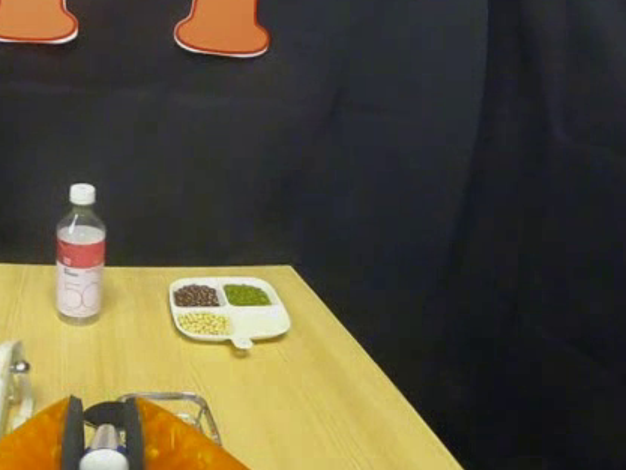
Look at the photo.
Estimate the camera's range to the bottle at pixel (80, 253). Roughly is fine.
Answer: Roughly 0.49 m from the viewpoint.
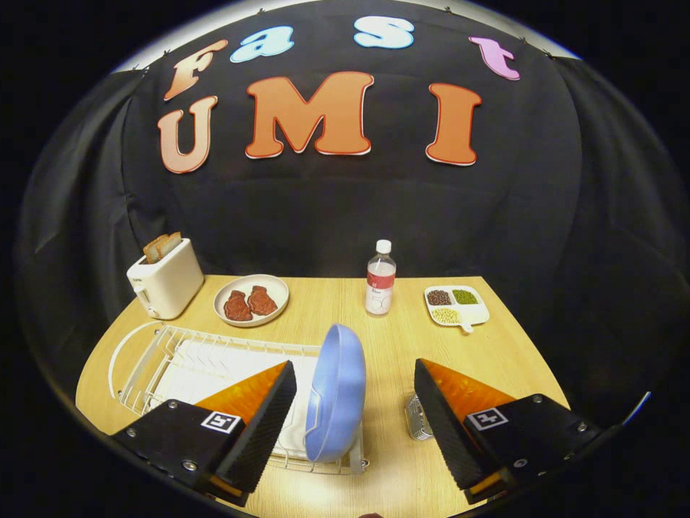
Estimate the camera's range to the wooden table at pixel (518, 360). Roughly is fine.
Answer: Roughly 0.34 m from the viewpoint.
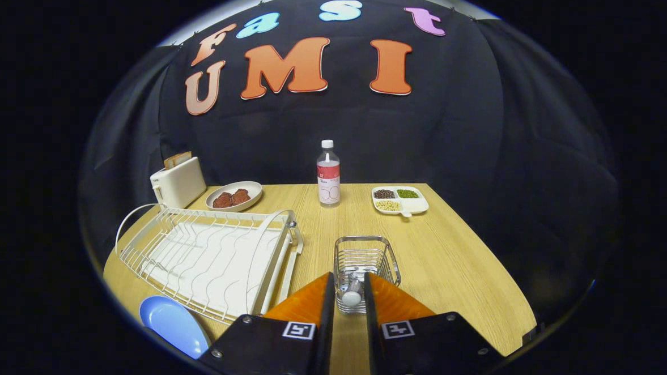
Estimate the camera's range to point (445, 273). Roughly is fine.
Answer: Roughly 0.23 m from the viewpoint.
